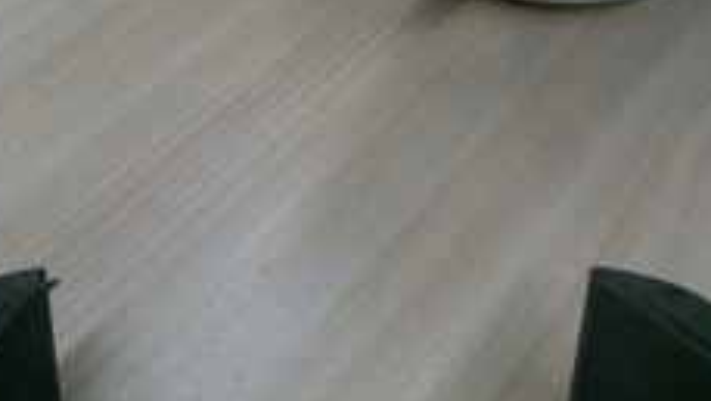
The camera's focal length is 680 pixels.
Which of these is closer to the viewer: point x=662, y=200 or point x=110, y=343?
Point x=110, y=343 sits closer.
Which of these is closer to the viewer: point x=13, y=321 or point x=411, y=48?
Point x=13, y=321 sits closer.
What depth does the camera see point x=439, y=278 at, in centimetres?
Point x=439, y=278 sits about 11.8 cm away.
What's the distance to point x=48, y=144 from the camera position, in centimetres?
Roughly 12.4 cm.
What is the direct line distance between point x=48, y=144 and point x=411, y=48, in centimetres?
Around 7.7 cm, point to point.
Can you tell how far point x=554, y=184 is from the camera, in centimetres?
13.3 cm or so.
